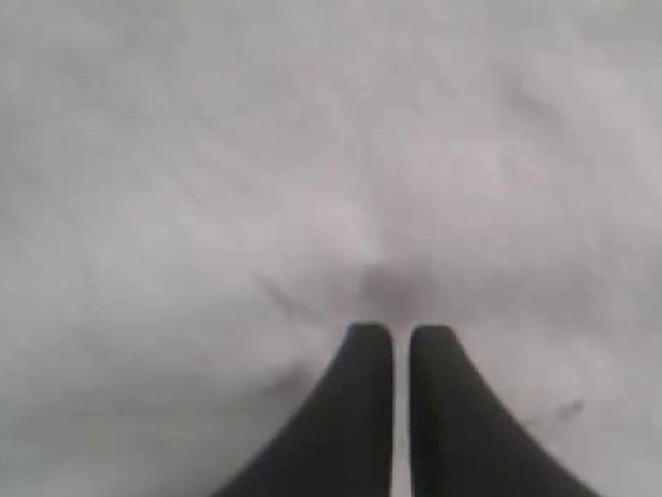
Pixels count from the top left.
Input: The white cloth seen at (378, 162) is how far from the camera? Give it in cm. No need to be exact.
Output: The white cloth seen at (378, 162) appears at a camera distance of 12 centimeters.
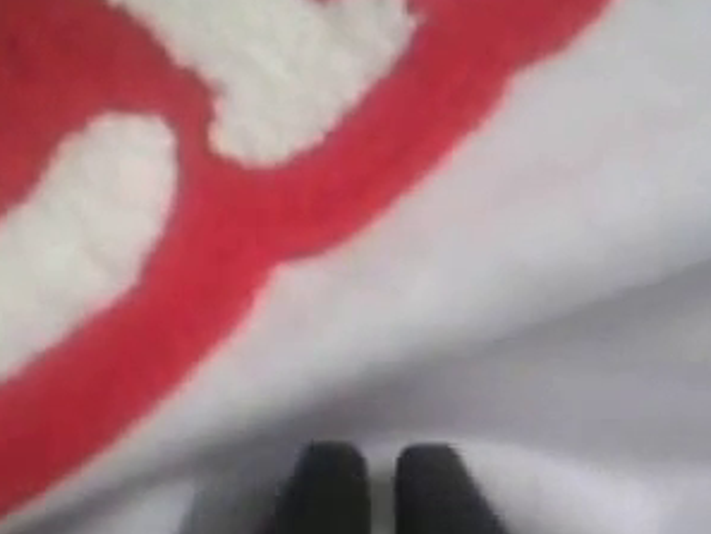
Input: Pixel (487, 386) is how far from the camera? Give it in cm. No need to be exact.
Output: Pixel (487, 386) appears at a camera distance of 14 centimeters.
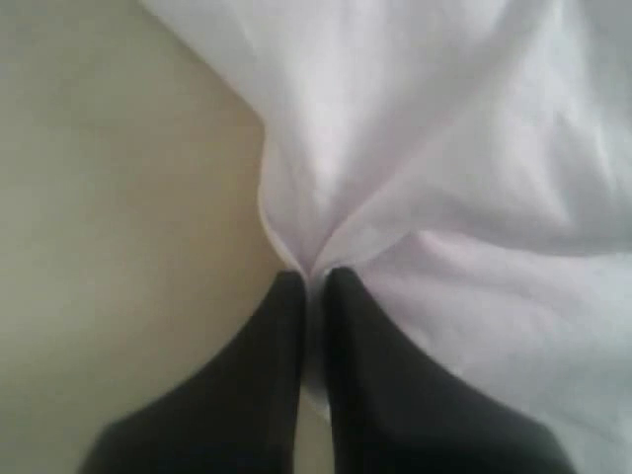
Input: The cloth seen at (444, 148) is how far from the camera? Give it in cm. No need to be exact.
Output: The cloth seen at (444, 148) appears at a camera distance of 14 centimeters.
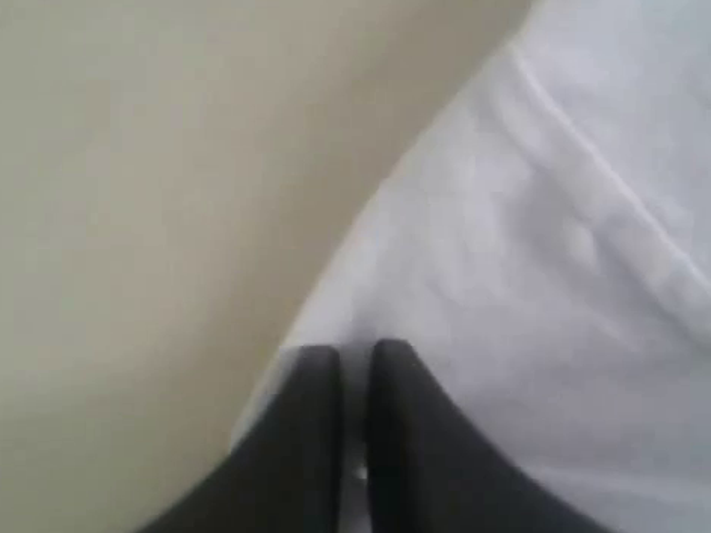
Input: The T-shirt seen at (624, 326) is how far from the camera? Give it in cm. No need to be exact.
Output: The T-shirt seen at (624, 326) appears at a camera distance of 14 centimeters.
